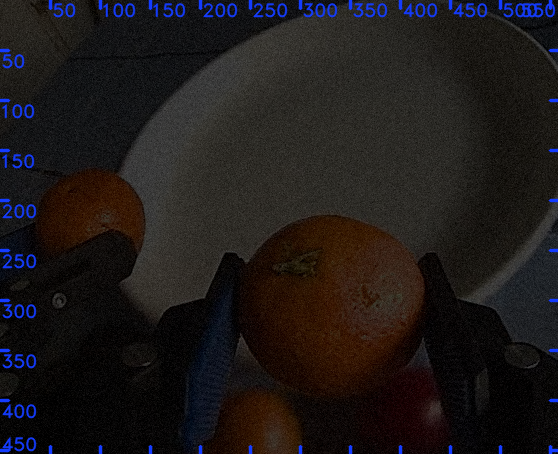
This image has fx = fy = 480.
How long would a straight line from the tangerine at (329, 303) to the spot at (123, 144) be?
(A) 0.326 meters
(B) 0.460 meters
A
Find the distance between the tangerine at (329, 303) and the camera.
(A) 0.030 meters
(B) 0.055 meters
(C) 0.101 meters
C
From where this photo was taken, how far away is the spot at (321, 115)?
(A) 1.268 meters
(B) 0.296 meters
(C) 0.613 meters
B
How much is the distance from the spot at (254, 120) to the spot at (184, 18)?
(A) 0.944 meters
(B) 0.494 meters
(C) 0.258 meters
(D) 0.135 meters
C
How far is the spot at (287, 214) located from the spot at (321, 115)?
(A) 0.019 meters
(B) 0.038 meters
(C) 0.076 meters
C
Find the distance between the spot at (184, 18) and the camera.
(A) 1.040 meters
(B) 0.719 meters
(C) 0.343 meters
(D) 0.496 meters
D
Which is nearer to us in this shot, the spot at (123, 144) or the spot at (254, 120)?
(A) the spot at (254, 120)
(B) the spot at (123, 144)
A
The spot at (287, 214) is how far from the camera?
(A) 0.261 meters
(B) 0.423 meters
A
